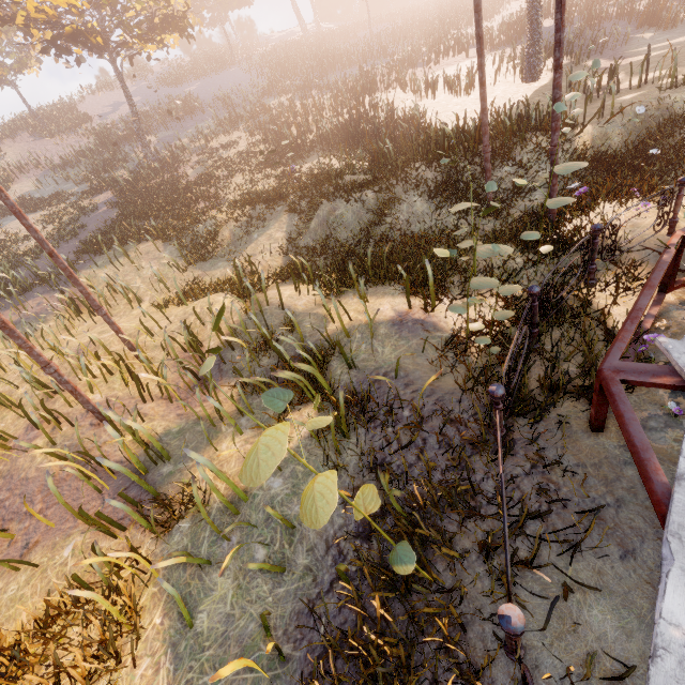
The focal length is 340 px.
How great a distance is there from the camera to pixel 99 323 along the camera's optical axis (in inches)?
472

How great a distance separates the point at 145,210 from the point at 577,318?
1908cm

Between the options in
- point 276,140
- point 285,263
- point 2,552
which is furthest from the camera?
point 276,140

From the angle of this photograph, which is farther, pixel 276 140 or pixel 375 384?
pixel 276 140

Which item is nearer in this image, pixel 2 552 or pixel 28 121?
pixel 2 552

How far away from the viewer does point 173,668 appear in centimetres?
337

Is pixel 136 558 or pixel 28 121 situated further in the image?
pixel 28 121

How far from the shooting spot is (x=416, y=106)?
54.5 ft

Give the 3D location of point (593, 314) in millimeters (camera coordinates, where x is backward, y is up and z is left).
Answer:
(-5652, 468, -4142)

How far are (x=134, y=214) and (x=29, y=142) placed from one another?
31.6 meters

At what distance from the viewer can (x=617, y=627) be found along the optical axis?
2615mm

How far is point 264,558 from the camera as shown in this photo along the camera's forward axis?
13.6 feet

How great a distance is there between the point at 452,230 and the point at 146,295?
1117cm

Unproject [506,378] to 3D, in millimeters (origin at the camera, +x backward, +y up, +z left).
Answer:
(-3934, -412, -1887)

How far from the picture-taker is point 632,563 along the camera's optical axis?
2912 millimetres

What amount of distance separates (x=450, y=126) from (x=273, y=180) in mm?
8923

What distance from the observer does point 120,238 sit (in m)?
14.7

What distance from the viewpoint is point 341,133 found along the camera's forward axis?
19.2m

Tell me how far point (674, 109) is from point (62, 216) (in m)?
28.5

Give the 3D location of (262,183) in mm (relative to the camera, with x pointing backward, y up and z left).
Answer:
(-17719, 8223, 4125)

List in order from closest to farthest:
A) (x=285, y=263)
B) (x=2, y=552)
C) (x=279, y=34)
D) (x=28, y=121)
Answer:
(x=2, y=552), (x=285, y=263), (x=28, y=121), (x=279, y=34)

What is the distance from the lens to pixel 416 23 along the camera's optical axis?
36281 millimetres

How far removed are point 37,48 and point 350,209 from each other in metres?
43.5
